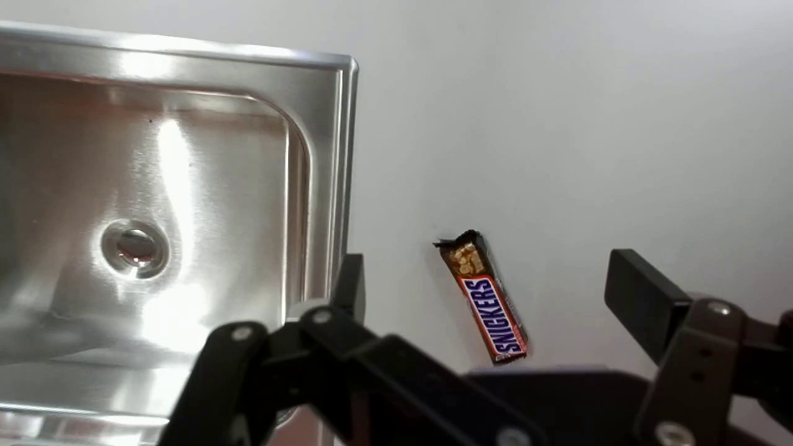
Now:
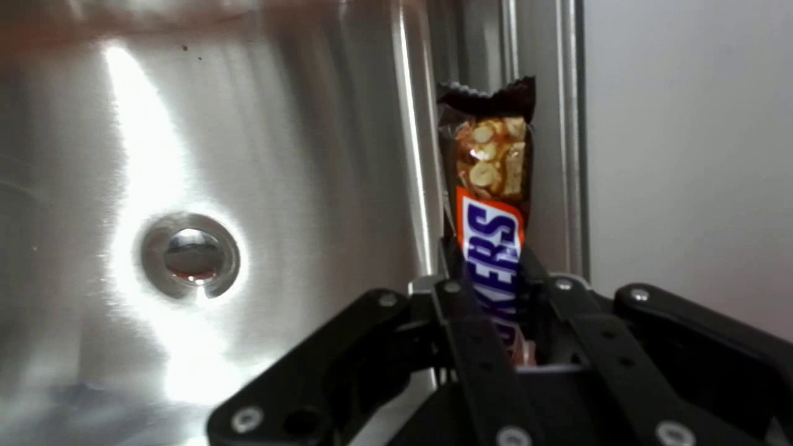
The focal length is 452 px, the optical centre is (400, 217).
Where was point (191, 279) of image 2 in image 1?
[134, 259]
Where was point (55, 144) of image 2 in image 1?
[61, 160]
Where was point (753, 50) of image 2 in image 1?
[446, 229]
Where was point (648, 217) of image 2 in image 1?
[378, 305]
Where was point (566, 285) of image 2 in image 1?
on the gripper
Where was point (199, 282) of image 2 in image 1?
[138, 264]
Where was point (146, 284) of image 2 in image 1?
[103, 258]
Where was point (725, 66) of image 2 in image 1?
[429, 234]
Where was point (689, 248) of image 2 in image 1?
[401, 329]
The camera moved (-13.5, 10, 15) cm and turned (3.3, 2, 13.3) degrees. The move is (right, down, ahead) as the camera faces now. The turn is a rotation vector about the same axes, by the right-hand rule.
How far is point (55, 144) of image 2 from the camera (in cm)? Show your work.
In image 1: (61, 160)
Lens distortion: small
With the camera's turn undone = (61, 160) rotated by (-3.3, -2, -13.3) degrees = (35, 268)
Shift in y = 268 - 144 = 124 px
Pixels from centre = 268 - 217 = 51 px
Depth = (focal length * move down - pixels from centre * move ahead) / shift = (452 * 10 - 51 * 15) / 124 = (4520 - 765) / 124 = 3755 / 124 = 30.3 cm
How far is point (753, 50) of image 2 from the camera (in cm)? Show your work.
In image 1: (446, 229)
Lens distortion: small
With the camera's turn undone = (446, 229) rotated by (-3.3, -2, -13.3) degrees = (435, 246)
Shift in x = 435 - 753 = -318 px
Pixels from centre = 435 - 400 = 35 px
Depth = (focal length * move right - pixels from centre * move ahead) / shift = (452 * (-13.5) - 35 * 15) / (-318) = (-6102 - 525) / (-318) = -6627 / (-318) = 20.8 cm
